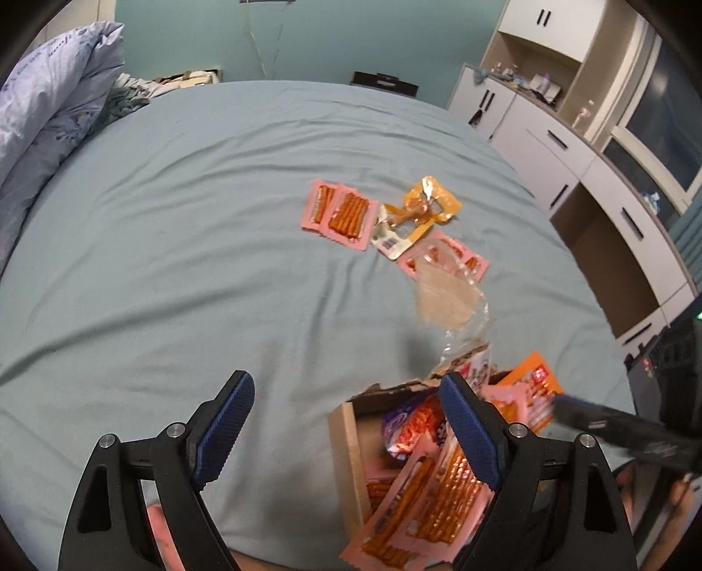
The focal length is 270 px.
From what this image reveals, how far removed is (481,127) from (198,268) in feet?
5.884

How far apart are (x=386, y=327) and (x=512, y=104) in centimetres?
161.2

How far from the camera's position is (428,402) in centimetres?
18.4

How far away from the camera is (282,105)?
56.2 cm

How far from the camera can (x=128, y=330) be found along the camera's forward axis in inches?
8.47

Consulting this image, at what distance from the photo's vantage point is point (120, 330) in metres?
0.211

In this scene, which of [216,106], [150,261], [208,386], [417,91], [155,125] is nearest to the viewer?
[208,386]

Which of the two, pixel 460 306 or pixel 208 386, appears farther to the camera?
pixel 208 386

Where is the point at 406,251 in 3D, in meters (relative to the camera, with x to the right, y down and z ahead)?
(0.077, -0.062, 0.349)

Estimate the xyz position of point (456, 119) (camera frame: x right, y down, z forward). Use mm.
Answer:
(420, -694, 818)

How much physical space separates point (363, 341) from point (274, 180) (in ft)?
0.918

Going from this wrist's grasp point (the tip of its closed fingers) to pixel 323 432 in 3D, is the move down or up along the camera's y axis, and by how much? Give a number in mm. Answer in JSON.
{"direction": "down", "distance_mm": 84}

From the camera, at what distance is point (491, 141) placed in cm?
124.9

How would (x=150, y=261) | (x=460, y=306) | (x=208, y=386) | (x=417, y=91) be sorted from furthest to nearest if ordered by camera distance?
(x=417, y=91) → (x=150, y=261) → (x=208, y=386) → (x=460, y=306)

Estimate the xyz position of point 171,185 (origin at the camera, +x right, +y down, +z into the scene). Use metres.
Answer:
(-0.279, -0.179, 0.334)

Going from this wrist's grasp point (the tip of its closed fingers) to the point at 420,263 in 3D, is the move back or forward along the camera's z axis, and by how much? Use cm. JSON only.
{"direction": "forward", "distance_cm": 7.7}

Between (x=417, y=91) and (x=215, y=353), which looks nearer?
(x=215, y=353)

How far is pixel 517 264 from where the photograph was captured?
0.405 m

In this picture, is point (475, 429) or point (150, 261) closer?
point (475, 429)

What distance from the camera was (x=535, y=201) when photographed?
574 millimetres

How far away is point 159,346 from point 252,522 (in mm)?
186

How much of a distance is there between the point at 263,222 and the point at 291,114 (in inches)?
15.92

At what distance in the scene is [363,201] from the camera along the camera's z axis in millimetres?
381

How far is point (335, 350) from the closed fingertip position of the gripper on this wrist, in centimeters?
13.3

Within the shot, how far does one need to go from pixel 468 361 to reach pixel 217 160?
47.1 centimetres

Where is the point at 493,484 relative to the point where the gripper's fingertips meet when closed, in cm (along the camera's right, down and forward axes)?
(4.3, 2.0, -7.4)

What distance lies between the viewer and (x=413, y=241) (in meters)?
0.355
